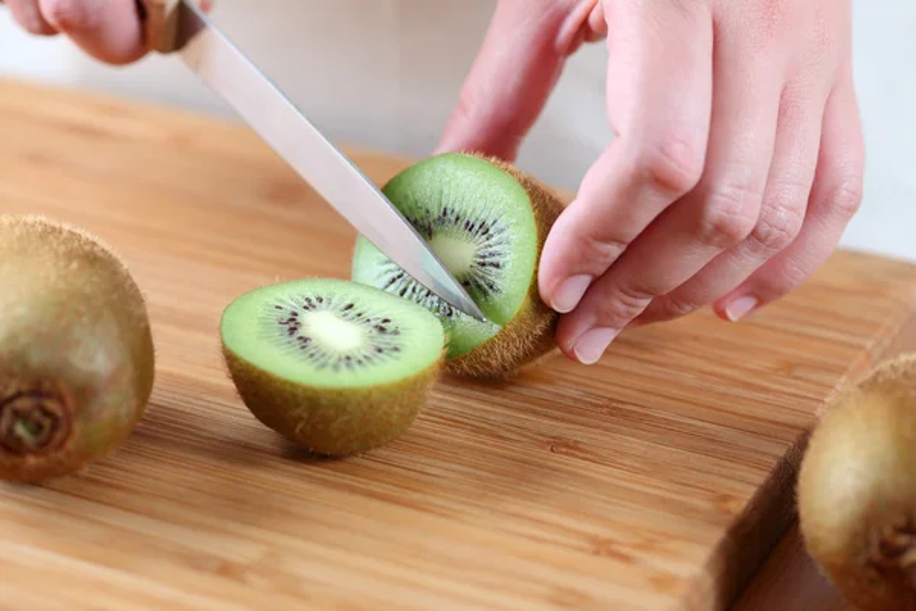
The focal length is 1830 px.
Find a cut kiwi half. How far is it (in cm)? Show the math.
Location: (332, 361)
Edges: (222, 341), (435, 379)
Apparent span = sqrt((435 - 222)^2 + (379 - 341)^2) = 216 px
Actual span ≈ 4.8 cm
Depth = focal length * actual span / apparent span = 1830 * 4.8 / 216 = 40.7 cm
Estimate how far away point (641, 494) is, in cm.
40.4
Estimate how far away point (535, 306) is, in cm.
43.4
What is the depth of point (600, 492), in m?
0.404
